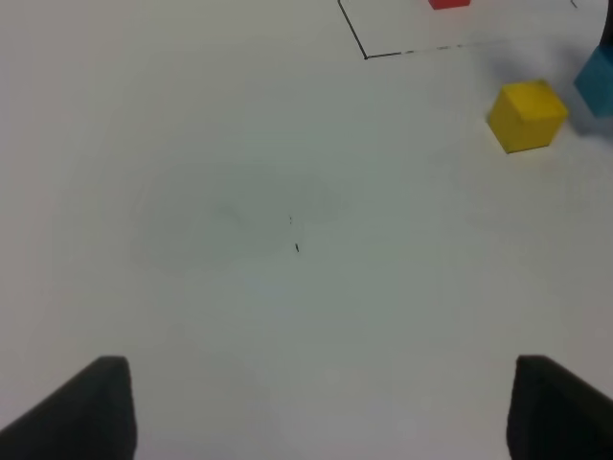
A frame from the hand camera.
[request] How far is the yellow cube seen at column 529, row 112 displaced sideways from the gripper fingers?
[reply] 16.4 cm to the right
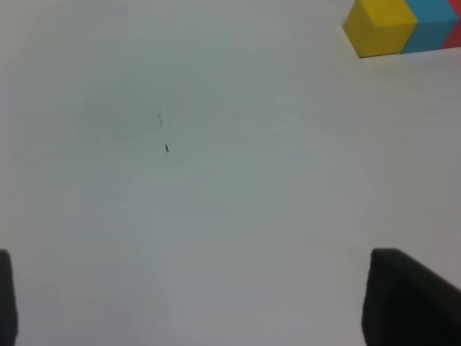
[request] How far is the yellow block seen at column 381, row 24 displaced sideways from the gripper fingers?
[reply] 16.2 cm to the right
